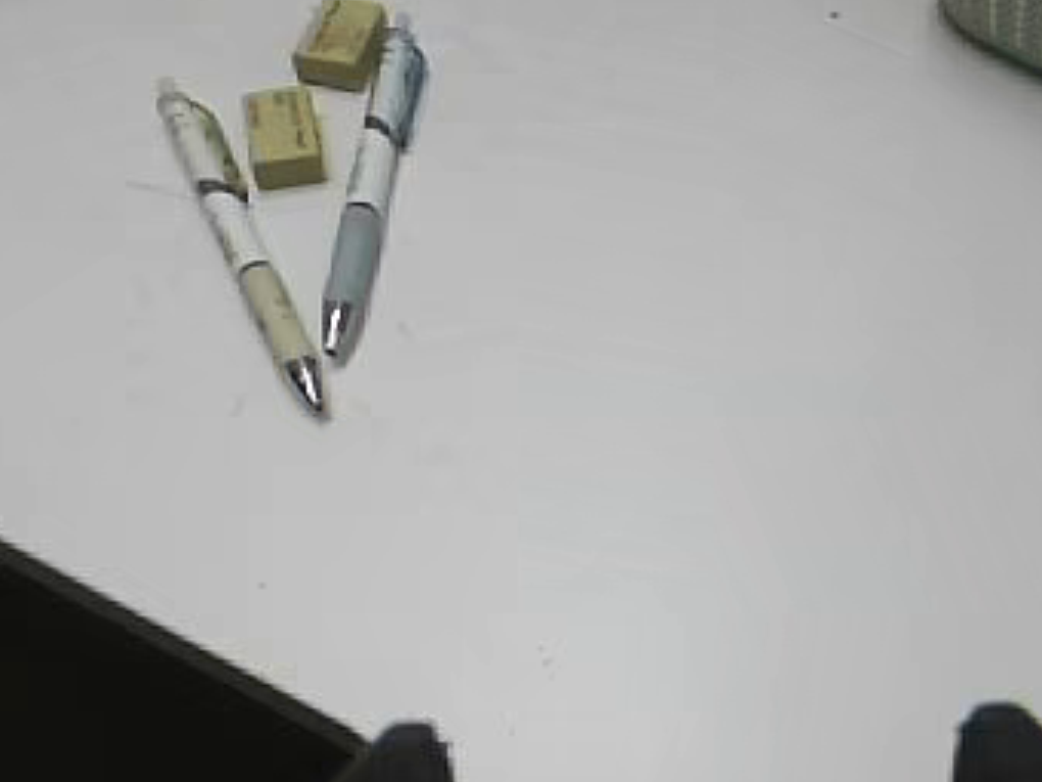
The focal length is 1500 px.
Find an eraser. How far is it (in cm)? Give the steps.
Location: (341, 44)
Edges: (306, 34), (380, 50)
Size in the image = √((380 − 306)² + (50 − 34)²) = 76 px
Physical size ≈ 2.4 cm
Depth = focal length × physical size / size in the image = 1500 × 2.4 / 76 = 47.4 cm
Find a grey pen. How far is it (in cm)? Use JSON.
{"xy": [396, 96], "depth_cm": 47.8}
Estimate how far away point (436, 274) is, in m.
0.448
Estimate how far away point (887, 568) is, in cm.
39.6
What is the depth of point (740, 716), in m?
0.370
